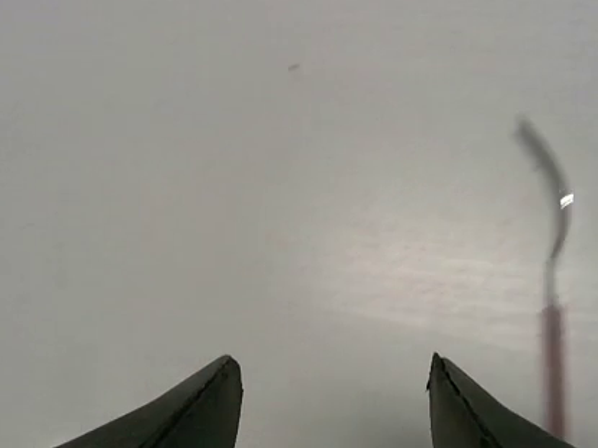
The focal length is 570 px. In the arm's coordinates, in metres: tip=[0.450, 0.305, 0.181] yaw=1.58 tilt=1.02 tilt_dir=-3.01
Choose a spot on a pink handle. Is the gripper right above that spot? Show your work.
Pink handle: pixel (554, 349)
Spot straight below the gripper: (407, 371)
Gap right in the picture ≈ 0.077 m
Gap up in the picture ≈ 0.012 m
Picture right, in the arm's axes = (cos(yaw), sin(yaw)) = (cos(1.58), sin(1.58)) = (-0.009, 1.000)
Picture up, in the arm's axes = (-sin(yaw), cos(yaw)) = (-1.000, -0.009)
Move = gap right × picture right + gap up × picture up = 0.077 × (-0.009, 1.000) + 0.012 × (-1.000, -0.009) = (-0.013, 0.077) m
New position = tip + move = (0.450, 0.305) + (-0.013, 0.077) = (0.437, 0.382) m
Distance to move = √((-0.013)² + 0.077²) = 0.078 m
Lined up (within 0.02 m)? 0.078 ≥ 0.02, so no
